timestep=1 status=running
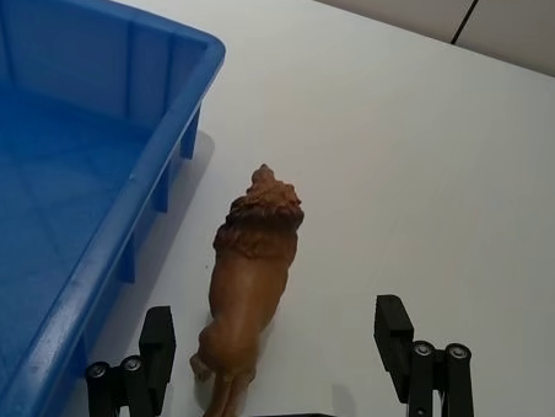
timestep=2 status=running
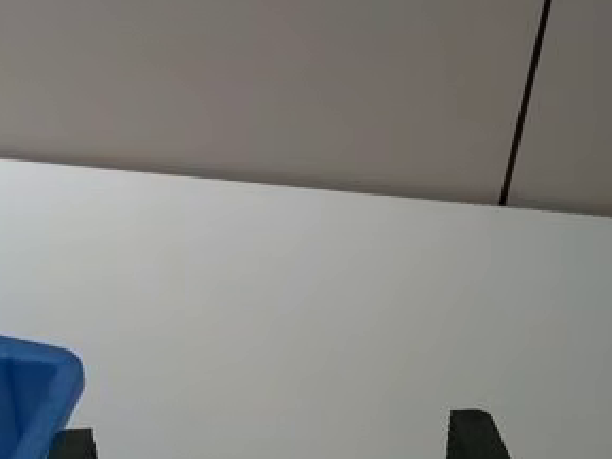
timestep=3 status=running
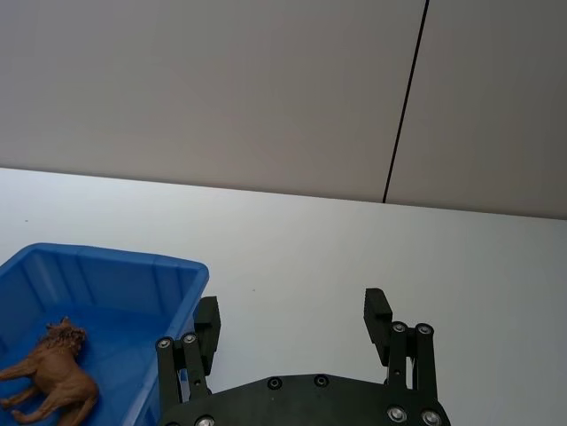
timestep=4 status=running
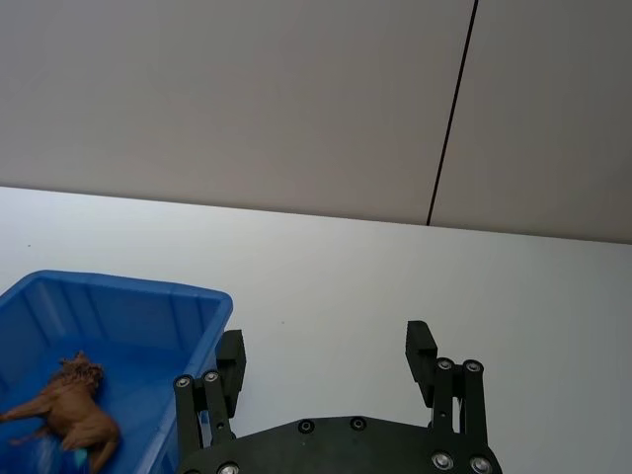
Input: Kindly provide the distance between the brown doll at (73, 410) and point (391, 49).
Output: 465 millimeters
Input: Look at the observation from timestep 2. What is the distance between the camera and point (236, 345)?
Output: 433 millimeters
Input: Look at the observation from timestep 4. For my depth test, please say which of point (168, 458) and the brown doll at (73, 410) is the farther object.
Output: The brown doll at (73, 410)
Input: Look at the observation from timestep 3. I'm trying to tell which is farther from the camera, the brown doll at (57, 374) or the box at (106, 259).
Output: The box
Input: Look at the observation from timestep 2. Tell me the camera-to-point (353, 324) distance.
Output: 455 millimeters
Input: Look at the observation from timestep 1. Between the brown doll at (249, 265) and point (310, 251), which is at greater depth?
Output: Point (310, 251)
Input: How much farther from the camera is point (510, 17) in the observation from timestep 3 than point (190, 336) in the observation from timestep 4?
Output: 75 millimeters
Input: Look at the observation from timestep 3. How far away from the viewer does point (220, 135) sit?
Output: 539 millimeters
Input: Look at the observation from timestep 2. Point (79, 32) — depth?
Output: 528 millimeters
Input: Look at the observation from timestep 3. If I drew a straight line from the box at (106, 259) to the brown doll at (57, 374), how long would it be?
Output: 98 millimeters
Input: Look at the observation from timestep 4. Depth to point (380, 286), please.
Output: 445 millimeters
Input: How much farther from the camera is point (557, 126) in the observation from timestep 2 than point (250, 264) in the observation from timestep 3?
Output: 113 millimeters
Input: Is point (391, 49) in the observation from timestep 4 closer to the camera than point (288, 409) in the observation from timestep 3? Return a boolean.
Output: False
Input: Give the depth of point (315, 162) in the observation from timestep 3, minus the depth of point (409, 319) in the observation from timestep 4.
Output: 140 millimeters
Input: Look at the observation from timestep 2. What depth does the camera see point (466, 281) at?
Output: 494 millimeters
